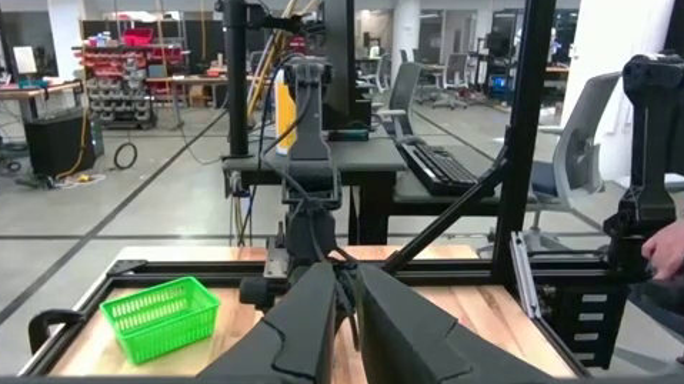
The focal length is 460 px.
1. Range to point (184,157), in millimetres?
3938 millimetres
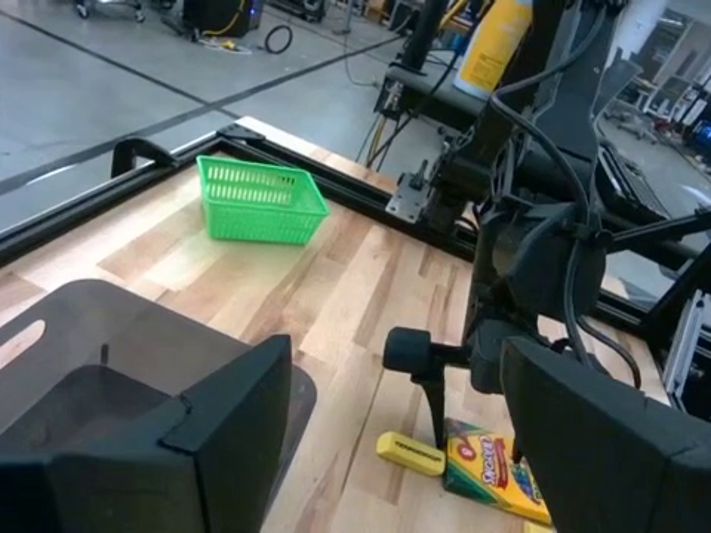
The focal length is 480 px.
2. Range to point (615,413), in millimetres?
69 millimetres
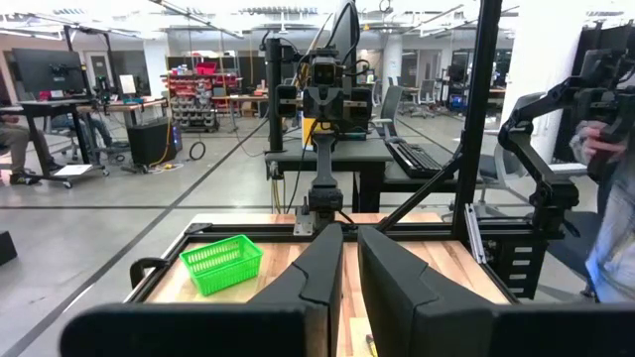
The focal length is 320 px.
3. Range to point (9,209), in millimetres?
2644 millimetres
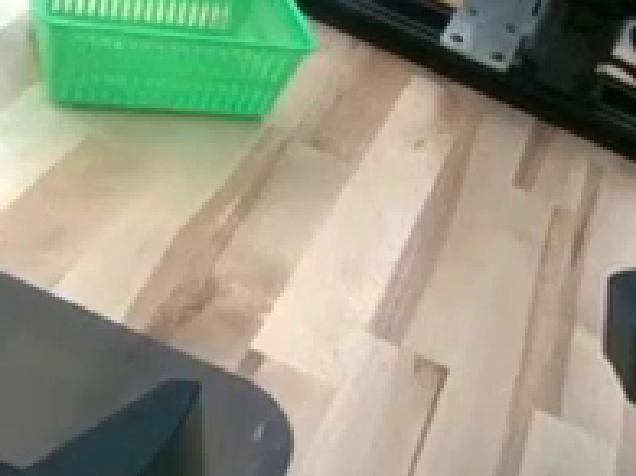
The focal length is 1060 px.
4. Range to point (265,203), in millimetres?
560 millimetres
